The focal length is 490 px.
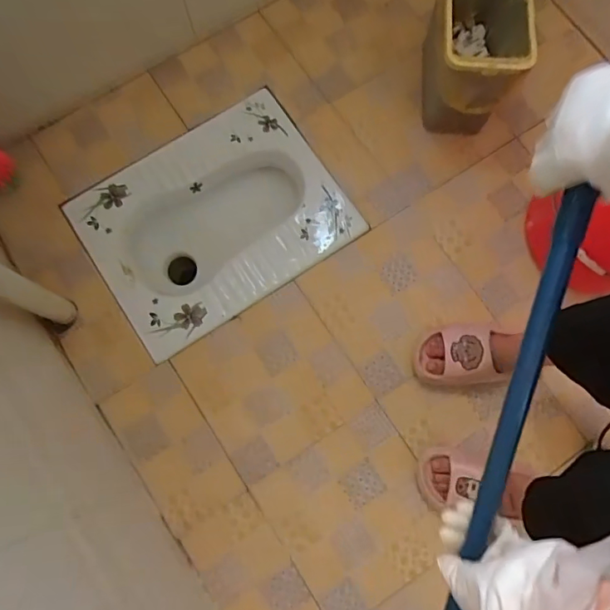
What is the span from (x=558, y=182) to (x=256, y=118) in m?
0.755

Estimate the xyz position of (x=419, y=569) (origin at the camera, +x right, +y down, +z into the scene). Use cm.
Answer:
(20.5, 47.6, 88.5)

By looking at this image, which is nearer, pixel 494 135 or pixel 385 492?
pixel 385 492

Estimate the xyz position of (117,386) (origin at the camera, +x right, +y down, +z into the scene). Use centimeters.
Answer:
(-35.2, 15.2, 92.6)

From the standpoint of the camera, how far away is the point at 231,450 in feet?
3.034

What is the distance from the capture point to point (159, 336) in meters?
0.953

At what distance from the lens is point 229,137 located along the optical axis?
3.304 feet

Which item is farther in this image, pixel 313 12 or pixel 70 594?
pixel 313 12

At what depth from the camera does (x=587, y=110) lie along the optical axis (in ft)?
1.133

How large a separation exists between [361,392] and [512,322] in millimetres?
329

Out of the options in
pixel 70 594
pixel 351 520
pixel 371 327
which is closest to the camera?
pixel 70 594

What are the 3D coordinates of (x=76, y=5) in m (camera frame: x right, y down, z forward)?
(-0.447, -0.586, 0.964)

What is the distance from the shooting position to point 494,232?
1.036 m

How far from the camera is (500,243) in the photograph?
1033 mm

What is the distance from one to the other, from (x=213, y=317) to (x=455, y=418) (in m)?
0.504

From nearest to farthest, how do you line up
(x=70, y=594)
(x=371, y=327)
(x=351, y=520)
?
1. (x=70, y=594)
2. (x=351, y=520)
3. (x=371, y=327)

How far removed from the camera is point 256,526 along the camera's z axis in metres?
0.894

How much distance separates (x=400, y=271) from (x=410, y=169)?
0.218 metres

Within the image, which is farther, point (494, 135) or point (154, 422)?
point (494, 135)

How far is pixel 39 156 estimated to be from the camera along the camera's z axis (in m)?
1.005

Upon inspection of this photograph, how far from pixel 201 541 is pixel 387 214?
72.5 cm

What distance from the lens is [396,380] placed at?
38.11 inches

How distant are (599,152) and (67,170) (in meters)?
1.029
